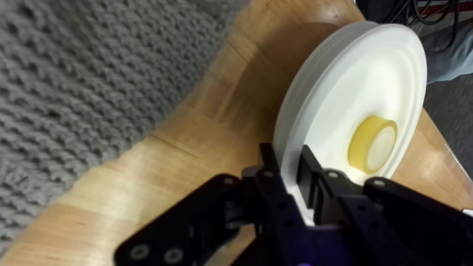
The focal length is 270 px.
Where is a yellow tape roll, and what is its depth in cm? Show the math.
Position in the image: (375, 136)
Edges: (360, 169), (384, 118)
Span in the image = √((384 - 360)² + (169 - 118)²) = 56 px
Real span ≈ 4.4 cm
Depth = focal length × real span / span in the image = 270 × 4.4 / 56 = 21.2 cm
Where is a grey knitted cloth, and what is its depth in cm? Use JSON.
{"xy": [105, 59], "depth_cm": 12.1}
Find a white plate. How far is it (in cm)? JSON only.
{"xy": [360, 78], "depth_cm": 19.1}
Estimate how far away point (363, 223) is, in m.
0.088
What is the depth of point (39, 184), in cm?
11.6
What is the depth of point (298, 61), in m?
0.188
